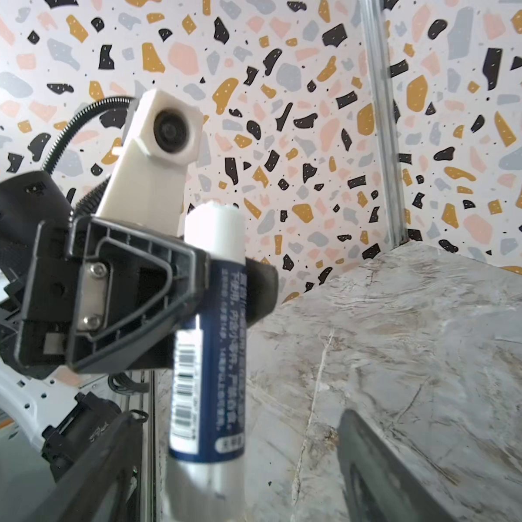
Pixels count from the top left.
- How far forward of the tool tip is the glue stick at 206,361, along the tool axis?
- 0.7 cm.
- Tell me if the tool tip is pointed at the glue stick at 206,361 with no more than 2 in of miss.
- yes
